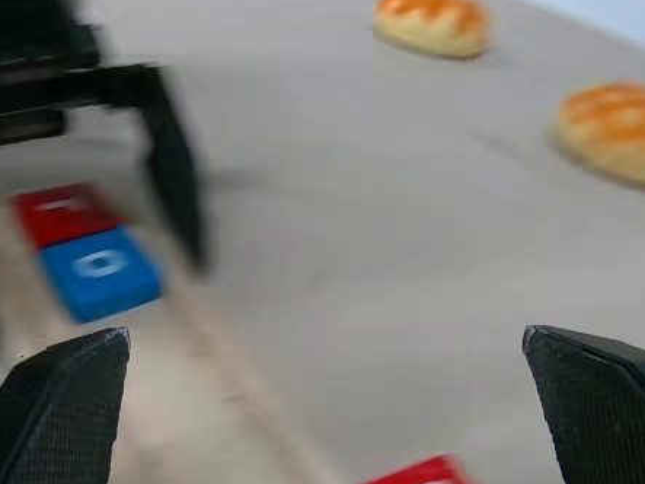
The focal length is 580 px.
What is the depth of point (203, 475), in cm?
15.2
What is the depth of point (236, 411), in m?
0.167
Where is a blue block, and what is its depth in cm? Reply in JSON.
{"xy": [102, 276], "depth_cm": 19.1}
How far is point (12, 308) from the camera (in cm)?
18.3
